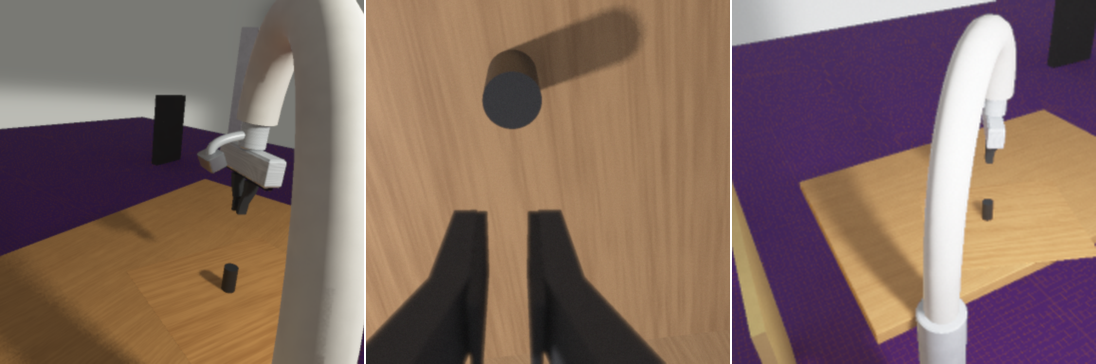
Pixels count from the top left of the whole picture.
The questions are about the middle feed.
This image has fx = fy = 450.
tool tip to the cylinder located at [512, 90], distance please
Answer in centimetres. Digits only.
11.0

